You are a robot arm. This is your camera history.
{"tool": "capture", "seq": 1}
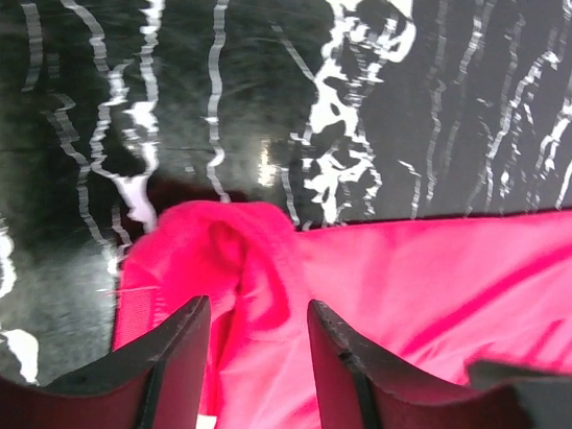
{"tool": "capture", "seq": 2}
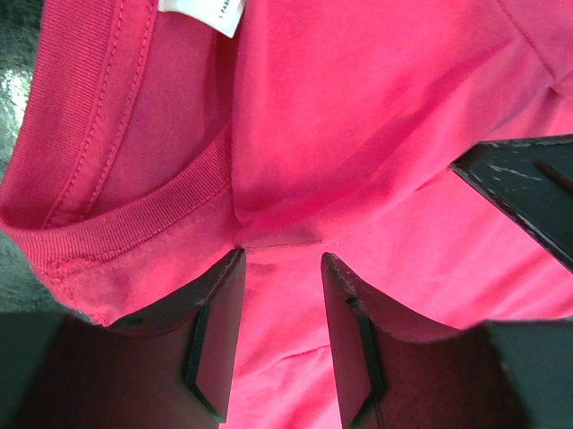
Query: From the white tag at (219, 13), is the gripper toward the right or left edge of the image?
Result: Right.
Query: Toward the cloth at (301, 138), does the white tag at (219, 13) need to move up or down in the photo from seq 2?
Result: Down.
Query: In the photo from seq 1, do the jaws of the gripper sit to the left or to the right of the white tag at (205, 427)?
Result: Right.
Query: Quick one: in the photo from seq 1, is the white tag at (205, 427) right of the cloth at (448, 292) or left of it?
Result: Left.
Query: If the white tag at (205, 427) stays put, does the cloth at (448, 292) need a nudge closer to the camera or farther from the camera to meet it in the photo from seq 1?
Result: Closer.
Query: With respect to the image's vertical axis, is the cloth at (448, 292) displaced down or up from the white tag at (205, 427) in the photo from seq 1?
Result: Up.
